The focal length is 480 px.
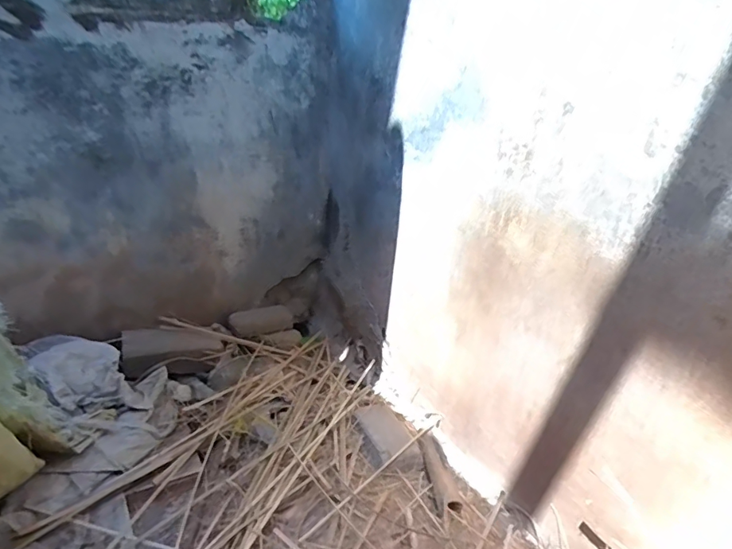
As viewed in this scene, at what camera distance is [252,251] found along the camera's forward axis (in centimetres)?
157.4

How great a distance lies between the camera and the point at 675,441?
2.464ft

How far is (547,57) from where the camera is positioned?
0.818 metres

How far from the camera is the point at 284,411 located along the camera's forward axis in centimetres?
131.9

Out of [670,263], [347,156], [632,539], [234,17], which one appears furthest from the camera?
[347,156]

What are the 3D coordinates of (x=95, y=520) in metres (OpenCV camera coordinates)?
(-0.547, 0.499, 0.975)

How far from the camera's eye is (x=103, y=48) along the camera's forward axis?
1.078m

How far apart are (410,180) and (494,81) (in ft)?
1.123

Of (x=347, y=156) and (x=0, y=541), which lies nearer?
(x=0, y=541)

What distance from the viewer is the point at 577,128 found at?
2.621 feet

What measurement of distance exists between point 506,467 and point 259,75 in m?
1.184

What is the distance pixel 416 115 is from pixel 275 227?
63.7cm

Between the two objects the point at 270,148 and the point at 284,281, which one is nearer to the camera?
the point at 270,148

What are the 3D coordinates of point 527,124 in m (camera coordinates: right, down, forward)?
(0.295, -0.273, 0.877)

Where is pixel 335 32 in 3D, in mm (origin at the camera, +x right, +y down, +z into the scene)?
(-90, -710, 1410)

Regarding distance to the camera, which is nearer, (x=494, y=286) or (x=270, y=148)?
(x=494, y=286)

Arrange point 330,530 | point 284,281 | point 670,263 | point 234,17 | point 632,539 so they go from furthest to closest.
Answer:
point 284,281 > point 234,17 > point 330,530 > point 632,539 > point 670,263

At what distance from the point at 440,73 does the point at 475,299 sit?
502 millimetres

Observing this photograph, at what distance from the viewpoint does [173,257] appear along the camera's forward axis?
143.4cm

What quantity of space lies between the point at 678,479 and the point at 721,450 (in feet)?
0.310

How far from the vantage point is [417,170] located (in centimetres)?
118.3

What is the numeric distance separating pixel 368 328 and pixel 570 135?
35.35 inches

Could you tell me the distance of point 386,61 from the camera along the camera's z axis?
3.963 feet
